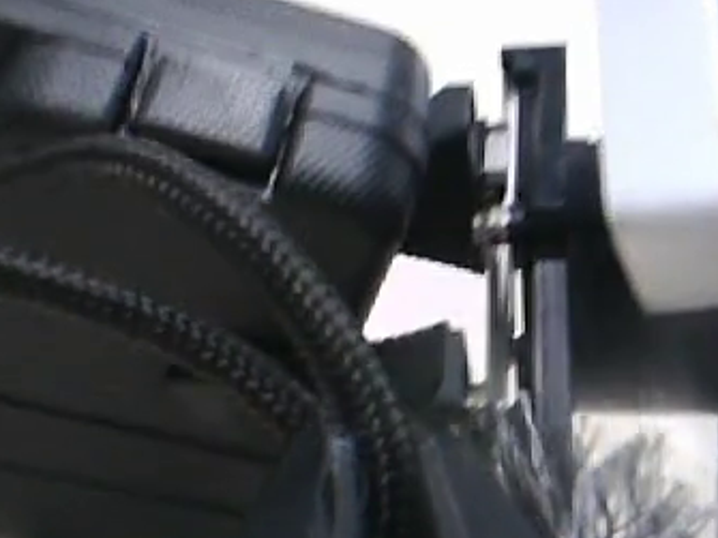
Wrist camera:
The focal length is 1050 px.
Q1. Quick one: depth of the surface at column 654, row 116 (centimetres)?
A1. 16.4 cm

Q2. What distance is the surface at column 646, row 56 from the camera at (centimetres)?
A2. 17.4 cm

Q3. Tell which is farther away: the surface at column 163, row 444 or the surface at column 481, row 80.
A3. the surface at column 481, row 80

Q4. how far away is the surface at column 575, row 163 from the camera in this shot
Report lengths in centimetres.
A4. 21.6 cm

